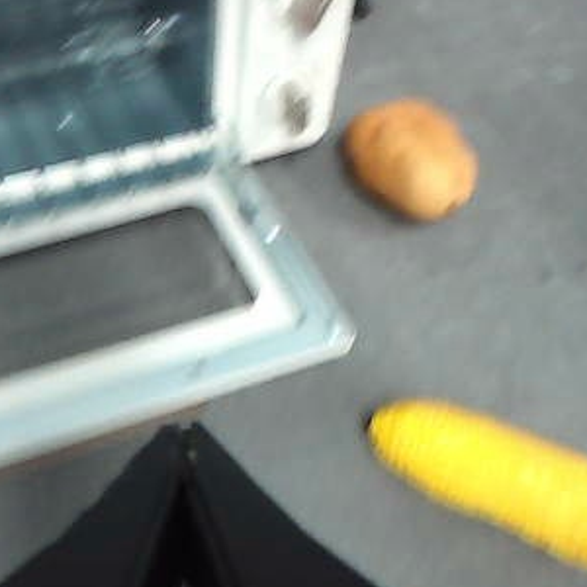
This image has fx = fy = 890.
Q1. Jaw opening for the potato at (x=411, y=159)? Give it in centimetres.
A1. About 6.7 cm.

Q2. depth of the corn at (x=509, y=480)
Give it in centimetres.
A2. About 43.1 cm.

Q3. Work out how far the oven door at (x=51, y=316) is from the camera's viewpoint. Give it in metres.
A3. About 0.523 m.

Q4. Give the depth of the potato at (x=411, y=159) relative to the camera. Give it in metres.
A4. About 0.528 m.

